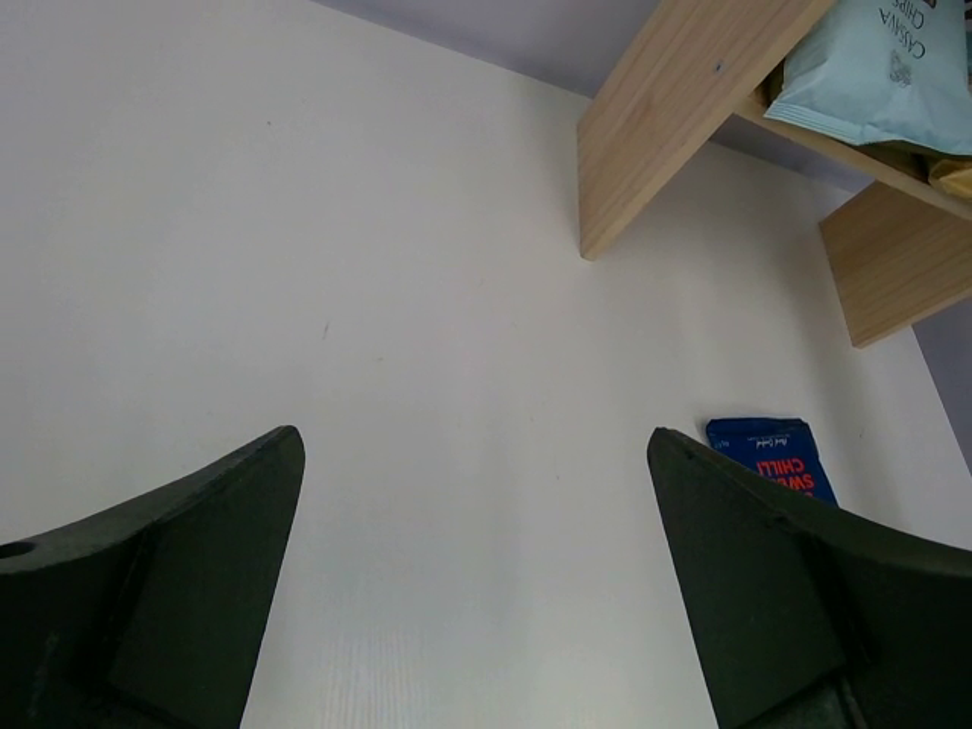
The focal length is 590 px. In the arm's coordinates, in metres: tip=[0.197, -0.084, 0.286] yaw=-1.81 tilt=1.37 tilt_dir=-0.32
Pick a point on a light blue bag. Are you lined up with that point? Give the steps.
Light blue bag: pixel (878, 75)
Going straight down, the gripper lands at: (320, 587)
Gap right in the picture ≈ 0.299 m
Gap up in the picture ≈ 0.325 m
Picture right, in the arm's axes = (cos(yaw), sin(yaw)) = (cos(-1.81), sin(-1.81)) = (-0.237, -0.972)
Picture up, in the arm's axes = (-sin(yaw), cos(yaw)) = (0.972, -0.237)
Move = gap right · picture right + gap up · picture up = 0.299 · (-0.237, -0.972) + 0.325 · (0.972, -0.237) = (0.245, -0.368) m
New position = tip + move = (0.197, -0.084) + (0.245, -0.368) = (0.442, -0.452) m
Length of the move = √(0.245² + (-0.368)²) = 0.442 m
Lined up (within 0.02 m)? 0.442 ≥ 0.02, so no
